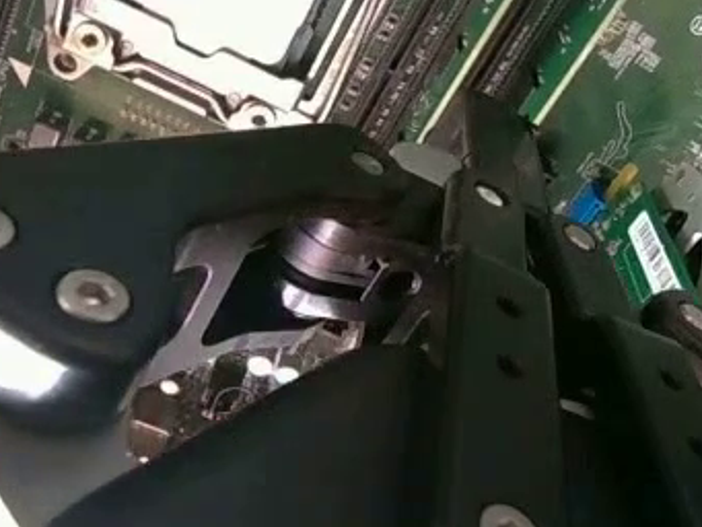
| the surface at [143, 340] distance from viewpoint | 7.6 cm |
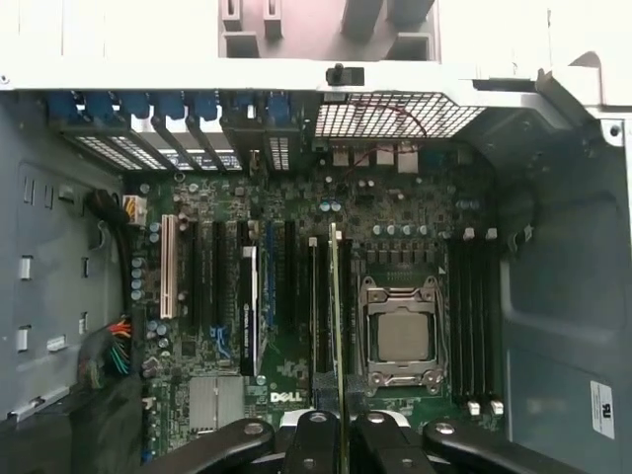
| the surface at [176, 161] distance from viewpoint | 30.7 cm |
